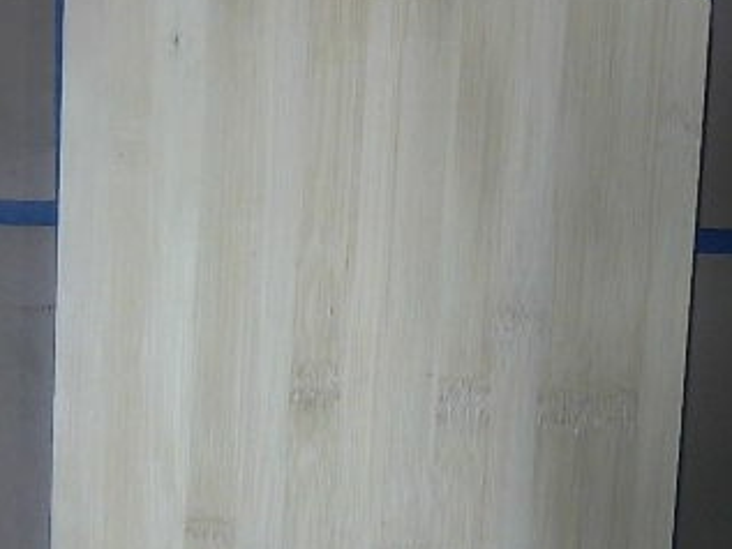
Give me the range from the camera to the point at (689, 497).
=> 41.7 centimeters, roughly.
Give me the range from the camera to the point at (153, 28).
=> 41.1 centimeters, roughly.
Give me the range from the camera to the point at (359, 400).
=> 42.0 centimeters, roughly.
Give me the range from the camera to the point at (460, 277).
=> 40.8 centimeters, roughly.
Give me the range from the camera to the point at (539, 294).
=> 40.5 centimeters, roughly.
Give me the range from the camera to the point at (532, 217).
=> 40.2 centimeters, roughly.
